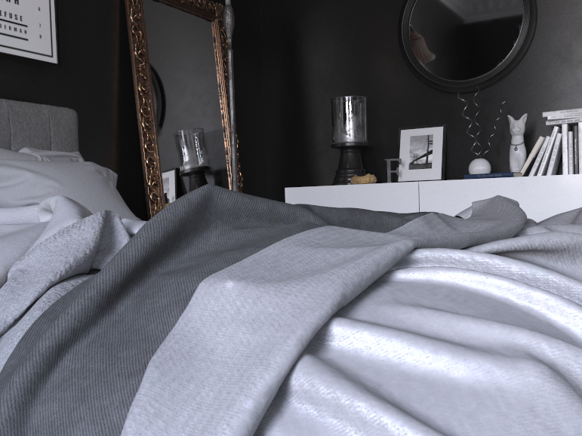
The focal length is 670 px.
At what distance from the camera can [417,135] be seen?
4.66 m

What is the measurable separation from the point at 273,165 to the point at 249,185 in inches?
12.0

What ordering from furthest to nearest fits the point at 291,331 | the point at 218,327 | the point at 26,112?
the point at 26,112 → the point at 218,327 → the point at 291,331

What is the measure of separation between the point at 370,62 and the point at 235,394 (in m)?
4.38

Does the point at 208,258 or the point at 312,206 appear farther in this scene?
the point at 312,206

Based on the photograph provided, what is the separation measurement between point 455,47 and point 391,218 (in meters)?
3.35

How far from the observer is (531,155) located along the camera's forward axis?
3.98 m

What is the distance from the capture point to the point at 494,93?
14.6ft

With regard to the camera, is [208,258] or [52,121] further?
[52,121]

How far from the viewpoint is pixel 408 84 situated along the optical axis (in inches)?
186

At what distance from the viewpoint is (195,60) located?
4423 millimetres

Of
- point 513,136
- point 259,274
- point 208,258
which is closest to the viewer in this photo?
point 259,274

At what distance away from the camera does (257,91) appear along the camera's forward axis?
17.1 feet

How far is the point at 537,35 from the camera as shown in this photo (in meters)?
4.29

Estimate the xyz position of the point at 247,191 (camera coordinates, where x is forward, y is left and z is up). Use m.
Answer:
(5.06, 0.33, 0.20)

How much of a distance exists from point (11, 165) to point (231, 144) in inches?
54.6

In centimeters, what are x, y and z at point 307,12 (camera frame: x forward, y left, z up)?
(508, -13, 155)

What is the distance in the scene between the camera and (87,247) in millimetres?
1273

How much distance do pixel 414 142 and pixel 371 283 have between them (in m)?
3.86

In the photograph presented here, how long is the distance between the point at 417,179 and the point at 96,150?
214 cm

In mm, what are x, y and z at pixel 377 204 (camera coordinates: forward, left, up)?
(4159, -539, 82)

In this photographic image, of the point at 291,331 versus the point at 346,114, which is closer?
the point at 291,331

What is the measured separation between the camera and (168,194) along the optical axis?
4.03 m
